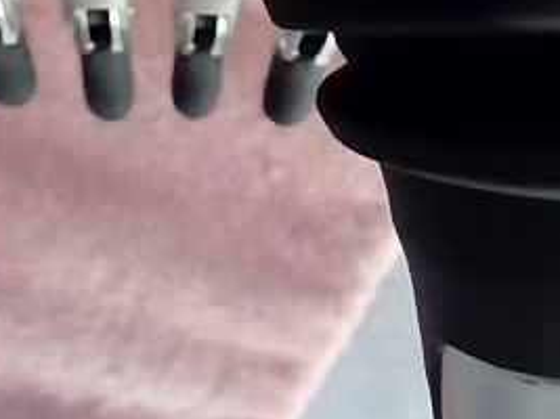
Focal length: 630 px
<question>At what distance from the camera does the spot at (489, 28) appear?
(A) 2.0 cm
(B) 3.3 cm
(C) 8.9 cm
(D) 5.4 cm</question>
<answer>D</answer>
<question>Depth reading at the spot at (451, 302)?
(A) 7.2 cm
(B) 13.6 cm</question>
<answer>A</answer>
<question>In this picture, how far from the camera is the spot at (447, 187)?
(A) 10.2 cm
(B) 16.2 cm
(C) 6.5 cm</question>
<answer>C</answer>
